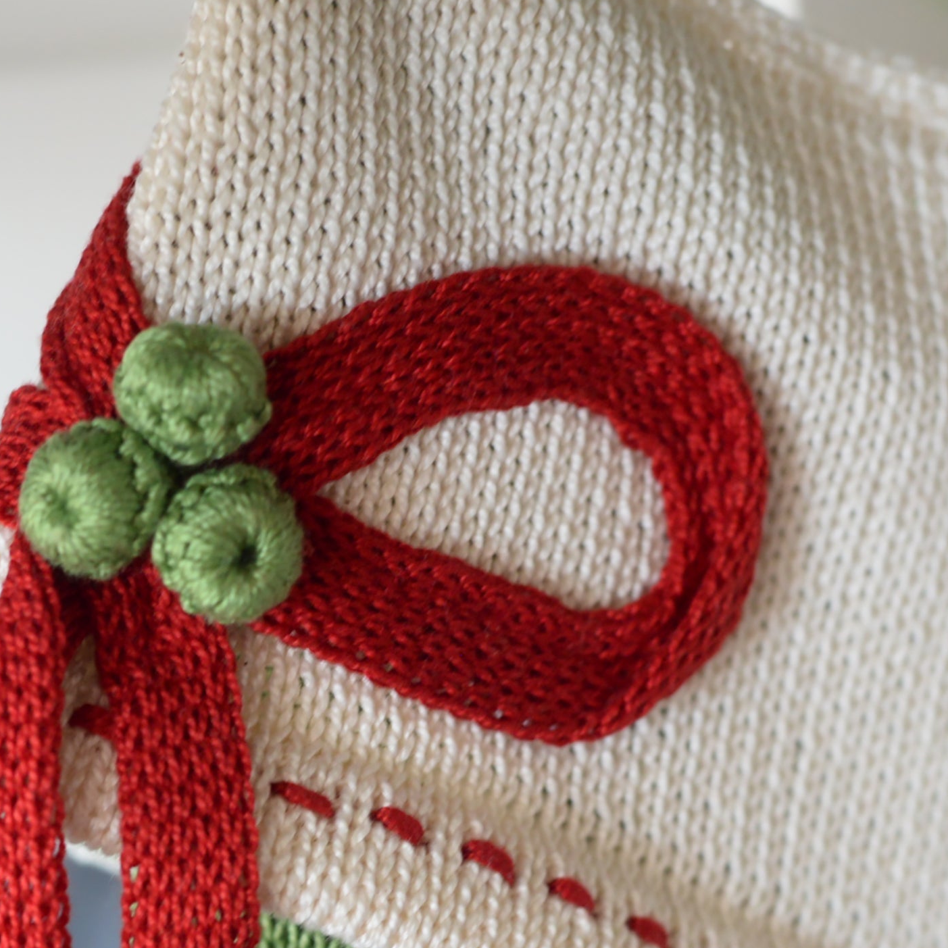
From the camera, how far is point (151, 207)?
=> 10.4 inches
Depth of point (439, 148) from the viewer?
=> 11.1 inches
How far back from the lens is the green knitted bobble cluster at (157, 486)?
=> 10.0 inches
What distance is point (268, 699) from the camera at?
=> 10.7 inches
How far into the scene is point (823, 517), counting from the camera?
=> 12.6 inches
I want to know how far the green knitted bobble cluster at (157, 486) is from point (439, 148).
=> 2.8 inches
